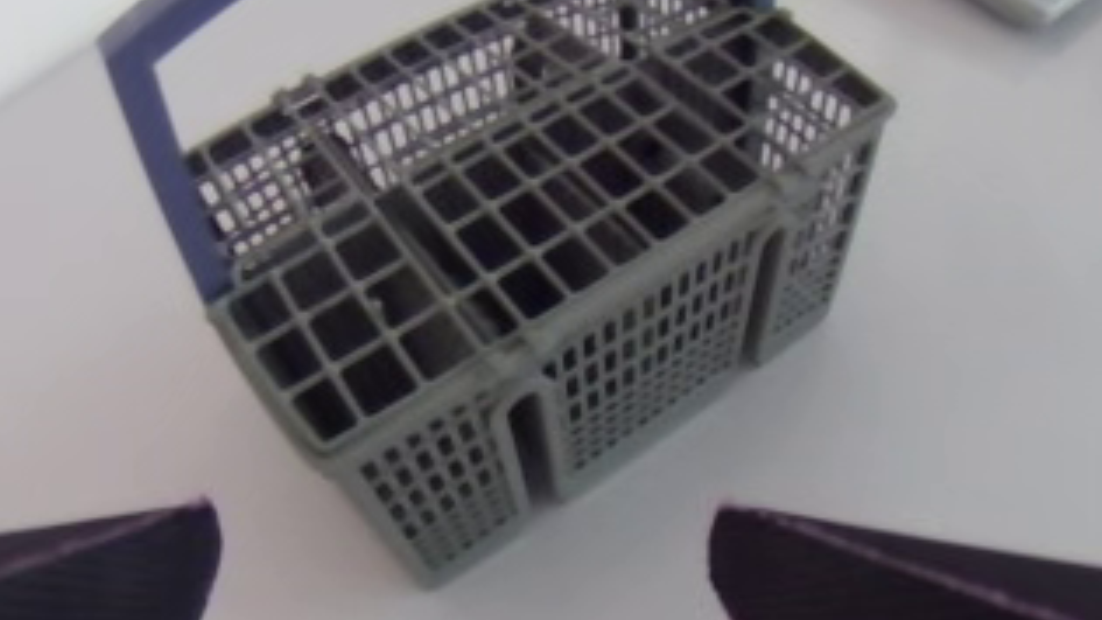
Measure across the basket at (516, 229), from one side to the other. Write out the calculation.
Real size ≈ 18.1 cm
Edges: (431, 26), (682, 418)
Apparent size = √((682 − 431)² + (418 − 26)²) = 465 px
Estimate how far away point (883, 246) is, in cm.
34.2
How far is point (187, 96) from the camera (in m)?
0.516
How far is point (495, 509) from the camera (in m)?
0.269
